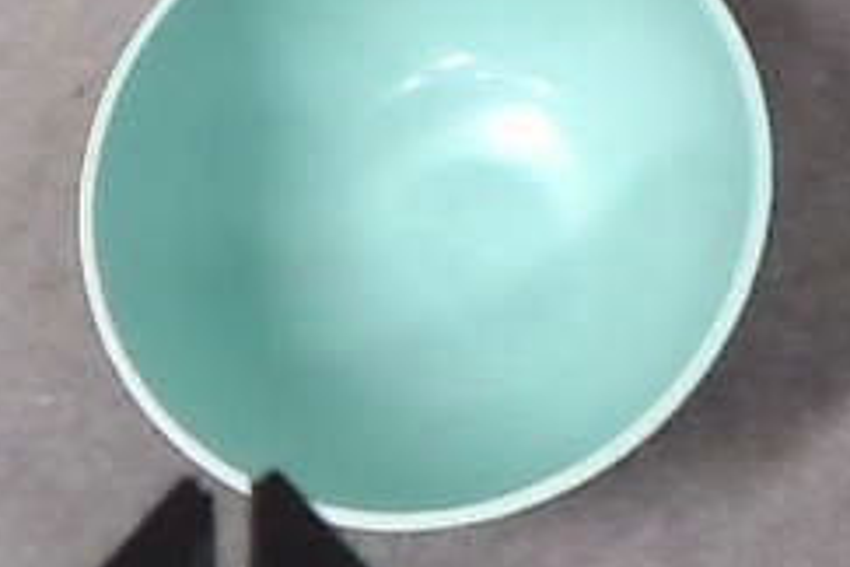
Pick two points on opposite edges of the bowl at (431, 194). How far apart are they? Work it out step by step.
True size ≈ 11.8 cm
Opposite edges: (112, 78), (739, 308)
Size in the image = √((739 − 112)² + (308 − 78)²) = 668 px
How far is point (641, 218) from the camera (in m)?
0.294
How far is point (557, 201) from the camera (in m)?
0.314
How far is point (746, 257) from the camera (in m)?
0.241
